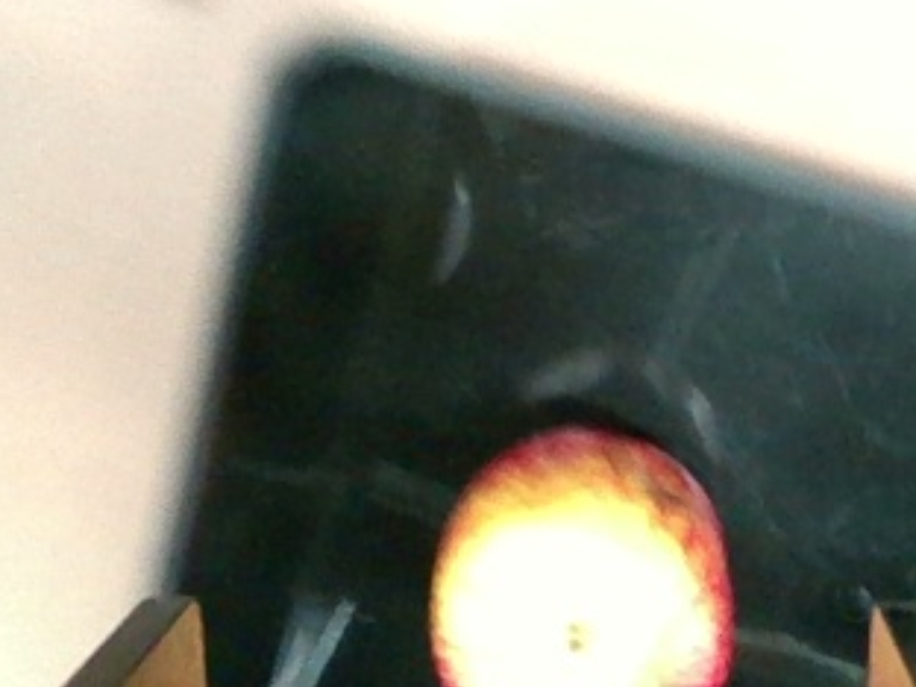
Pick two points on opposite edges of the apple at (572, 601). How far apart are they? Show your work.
True size ≈ 7.0 cm
Edge pixels: (430, 601), (732, 601)
Size in the image = 732 − 430 = 302 px
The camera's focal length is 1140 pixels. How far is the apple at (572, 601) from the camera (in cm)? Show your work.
Depth = focal length × true size ÷ size in the image = 1140 × 7.0 ÷ 302 = 26.4 cm
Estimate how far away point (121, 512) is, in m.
0.332
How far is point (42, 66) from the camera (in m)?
0.306
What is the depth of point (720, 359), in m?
0.305
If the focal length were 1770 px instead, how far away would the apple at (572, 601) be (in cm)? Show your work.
Depth = focal length × true size ÷ size in the image = 1770 × 7.0 ÷ 302 = 41.0 cm
